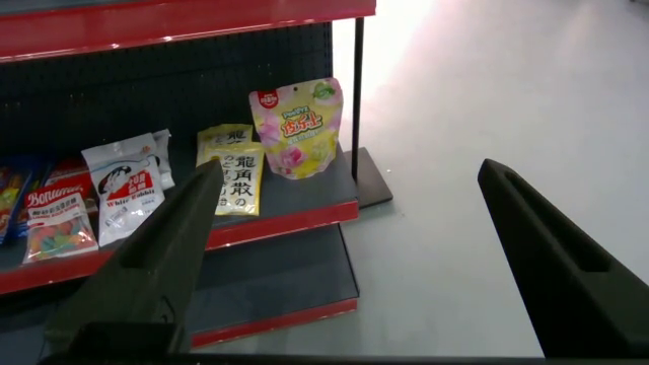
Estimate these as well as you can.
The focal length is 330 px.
**Question:** Which one is closer to the lens, the surface at (529,60) or the surface at (25,238), in this image?
**Answer:** The surface at (25,238)

**Question:** Tell me which of the surface at (603,221) and the surface at (270,40) is more distant from the lens.
**Answer:** The surface at (603,221)

**Question:** Estimate the distance that separates the surface at (603,221) and the surface at (421,262). Use cm. Roughly is fine.
**Answer:** 78 cm

**Question:** what depth is the surface at (273,321) at
Use cm. Roughly is fine.
**Answer:** 97 cm

**Question:** Which lies at the greater depth: the surface at (40,17) or the surface at (421,262)?
**Answer:** The surface at (421,262)

